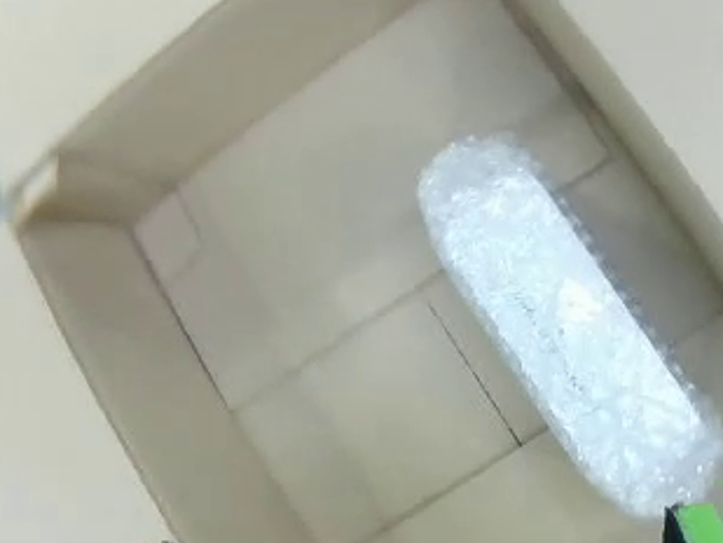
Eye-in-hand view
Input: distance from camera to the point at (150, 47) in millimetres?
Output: The depth is 357 millimeters.
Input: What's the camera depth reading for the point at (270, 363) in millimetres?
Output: Approximately 445 millimeters.
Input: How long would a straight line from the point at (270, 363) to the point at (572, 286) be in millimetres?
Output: I'd say 184 millimeters.
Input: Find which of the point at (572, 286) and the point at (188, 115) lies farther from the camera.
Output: The point at (188, 115), by depth.
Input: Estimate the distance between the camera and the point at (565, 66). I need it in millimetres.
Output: Depth: 398 millimeters.
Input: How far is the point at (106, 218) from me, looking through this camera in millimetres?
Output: Somewhere near 454 millimeters.
